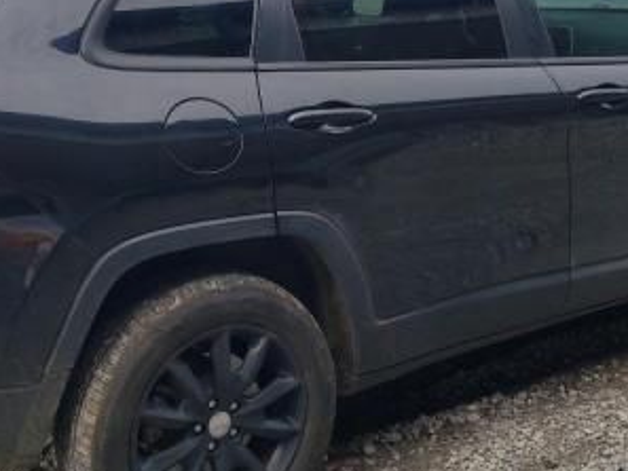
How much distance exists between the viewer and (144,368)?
266cm

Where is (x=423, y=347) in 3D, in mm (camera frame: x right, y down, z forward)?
(333, 338, 3271)

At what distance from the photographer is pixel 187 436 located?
2.80 metres

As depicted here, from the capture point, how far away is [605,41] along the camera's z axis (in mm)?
3706

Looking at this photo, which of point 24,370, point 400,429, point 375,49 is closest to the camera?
point 24,370

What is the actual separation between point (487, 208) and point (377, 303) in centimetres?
48

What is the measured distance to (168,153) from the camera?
262cm

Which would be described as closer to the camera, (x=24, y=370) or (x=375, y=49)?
(x=24, y=370)

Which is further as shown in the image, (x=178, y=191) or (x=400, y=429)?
(x=400, y=429)

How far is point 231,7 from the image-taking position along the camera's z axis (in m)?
2.84

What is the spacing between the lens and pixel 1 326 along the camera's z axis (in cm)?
249

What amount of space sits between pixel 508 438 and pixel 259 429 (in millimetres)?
983

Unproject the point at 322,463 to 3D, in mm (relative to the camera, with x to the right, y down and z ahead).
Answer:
(24, 671, 3193)

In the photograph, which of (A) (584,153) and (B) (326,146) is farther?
(A) (584,153)

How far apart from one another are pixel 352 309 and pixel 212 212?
57 cm

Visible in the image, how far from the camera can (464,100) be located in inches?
125

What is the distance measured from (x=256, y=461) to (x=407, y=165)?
923 millimetres

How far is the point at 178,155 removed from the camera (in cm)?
264

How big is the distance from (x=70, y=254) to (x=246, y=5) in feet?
2.78

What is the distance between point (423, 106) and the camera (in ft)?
10.1

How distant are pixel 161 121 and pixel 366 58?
0.72m

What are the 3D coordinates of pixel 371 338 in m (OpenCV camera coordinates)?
(0.17, 0.30, 3.13)

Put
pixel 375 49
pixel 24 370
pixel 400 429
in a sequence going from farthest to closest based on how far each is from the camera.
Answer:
pixel 400 429, pixel 375 49, pixel 24 370
